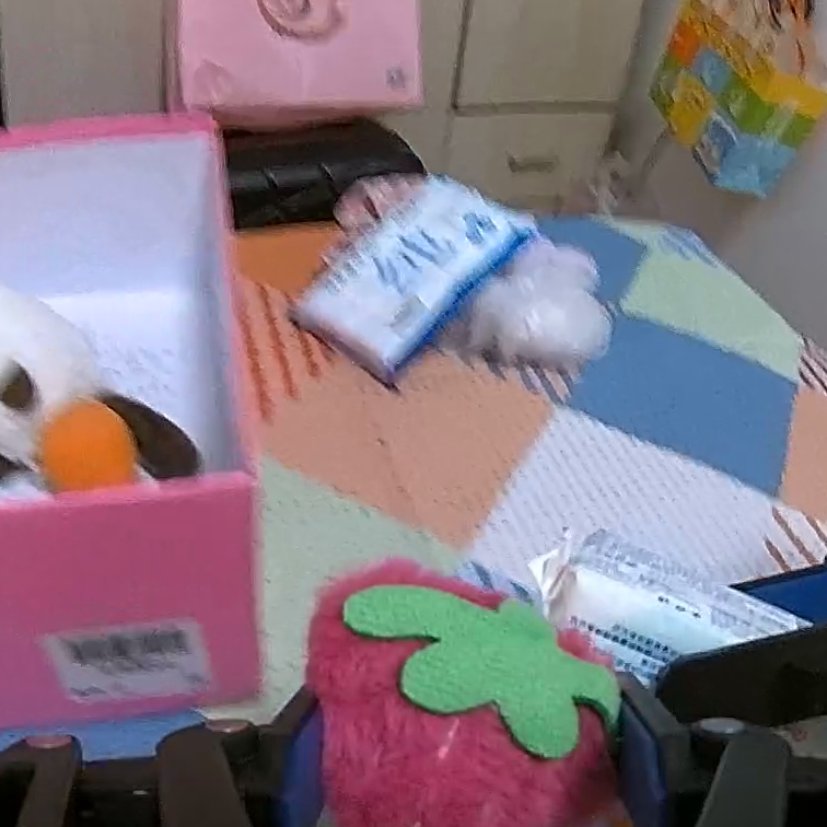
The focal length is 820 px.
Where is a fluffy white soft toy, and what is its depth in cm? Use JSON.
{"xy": [546, 310], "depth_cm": 42.7}
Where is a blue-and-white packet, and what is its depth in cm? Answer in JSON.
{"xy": [412, 271], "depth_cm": 42.1}
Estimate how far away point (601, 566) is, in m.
0.180
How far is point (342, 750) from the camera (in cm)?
12.7
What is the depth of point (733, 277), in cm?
57.4
